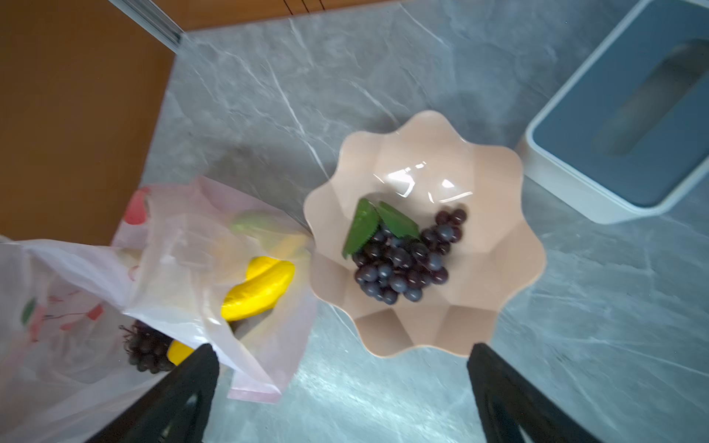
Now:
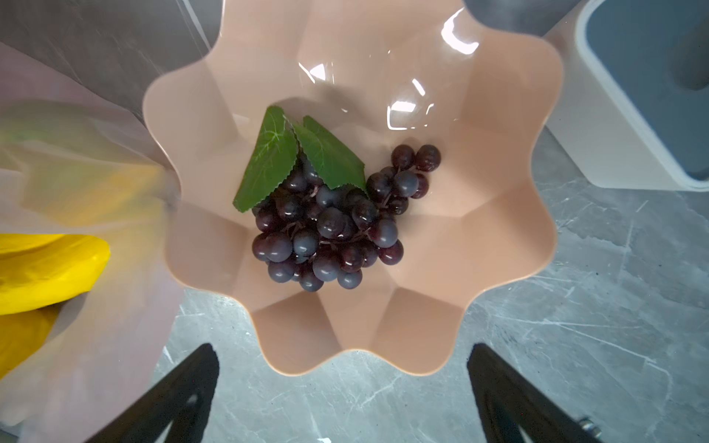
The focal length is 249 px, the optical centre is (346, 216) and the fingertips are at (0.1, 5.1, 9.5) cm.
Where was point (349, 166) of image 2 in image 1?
[408, 225]
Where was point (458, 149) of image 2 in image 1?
[477, 210]
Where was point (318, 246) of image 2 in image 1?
[392, 273]
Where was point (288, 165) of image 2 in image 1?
[372, 227]
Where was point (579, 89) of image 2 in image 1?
[545, 167]
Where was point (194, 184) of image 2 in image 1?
[322, 243]
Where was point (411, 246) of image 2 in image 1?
[456, 274]
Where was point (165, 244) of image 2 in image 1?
[310, 274]
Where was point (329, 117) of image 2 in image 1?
[394, 200]
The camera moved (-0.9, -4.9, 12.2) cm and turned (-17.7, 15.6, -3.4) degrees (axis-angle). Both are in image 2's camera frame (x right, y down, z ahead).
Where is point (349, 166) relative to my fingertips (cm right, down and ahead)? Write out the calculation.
Match in image 1: (408, 225)
Lens distortion: small, but non-square pixels can throw off triangulation
Depth by eye ≈ 17.4 cm
Right of the camera ≈ 0.2 cm
Down from the camera ≈ -3.3 cm
From the fingertips = (right, down, depth) − fingertips = (0.2, -3.3, 17.4) − (0.1, 5.1, 9.5) = (0.1, -8.4, 7.9) cm
Between the fingers? no
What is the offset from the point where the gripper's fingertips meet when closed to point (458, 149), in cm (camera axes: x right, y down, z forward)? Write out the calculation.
Match in image 1: (477, 210)
Lens distortion: small
Corrected for the turn = (477, 210) rotated by (17.7, -15.6, 3.4) degrees = (406, 140)
Parallax in x = 406 − 458 = -52 px
Pixels from centre = 406 − 346 = 60 px
Depth = (focal length × move right − pixels from centre × move ahead) ÷ parallax = (249 × (-0.9) − 60 × 12.2) ÷ (-52) = (-224.1 − 732) ÷ (-52) = -956.1 ÷ (-52) = 18.4 cm
Right of the camera ≈ 8.3 cm
Down from the camera ≈ -4.6 cm
From the fingertips = (right, down, depth) − fingertips = (8.3, -4.6, 18.4) − (0.1, 5.1, 9.5) = (8.2, -9.7, 8.9) cm
Between the fingers? no
